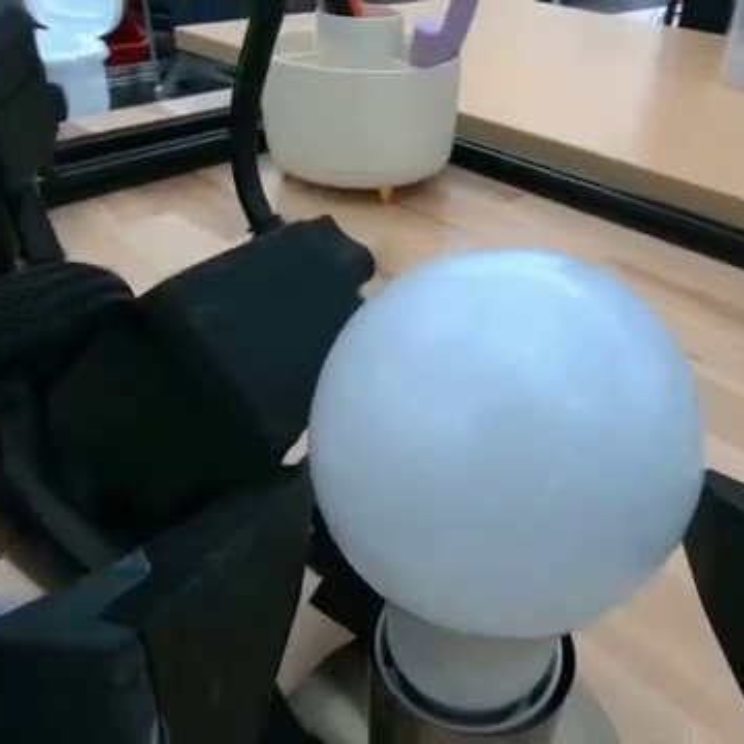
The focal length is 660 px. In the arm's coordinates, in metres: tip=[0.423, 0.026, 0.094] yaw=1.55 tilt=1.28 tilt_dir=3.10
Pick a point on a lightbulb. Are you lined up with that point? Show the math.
Lightbulb: at (499, 435)
Spot straight below the gripper: below the image
Offset right in the image ≈ -0.004 m
Offset up in the image ≈ -0.014 m, ignoring height (the point only appears above the landing spot because of the viewpoint)
Image right, in the arm's axes = (cos(yaw), sin(yaw)) = (cos(1.55), sin(1.55)) = (0.021, 1.000)
Image up, in the arm's axes = (-sin(yaw), cos(yaw)) = (-1.000, 0.021)
Move = offset right × image right + offset up × image up = -0.004 × (0.021, 1.000) + (-0.014) × (-1.000, 0.021) = (0.014, -0.004) m
Target = tip + move = (0.423, 0.026) + (0.014, -0.004) = (0.437, 0.022) m
Distance to move = √(0.014² + (-0.004)²) = 0.015 m
Lined up (within 0.02 m)? 0.015 < 0.02, so yes
